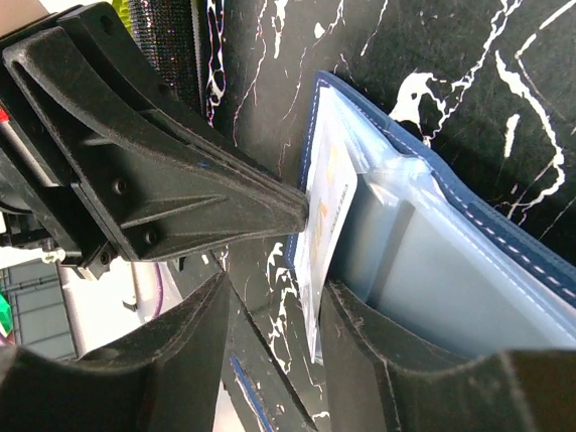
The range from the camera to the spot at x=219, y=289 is 12.2 cm.
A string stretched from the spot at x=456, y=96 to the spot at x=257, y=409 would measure 29.0 cm.
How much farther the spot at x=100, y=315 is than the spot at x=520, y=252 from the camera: 235.2 cm.
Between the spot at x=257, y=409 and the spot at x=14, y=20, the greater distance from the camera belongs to the spot at x=257, y=409.
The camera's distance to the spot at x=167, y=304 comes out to 52.5 cm.
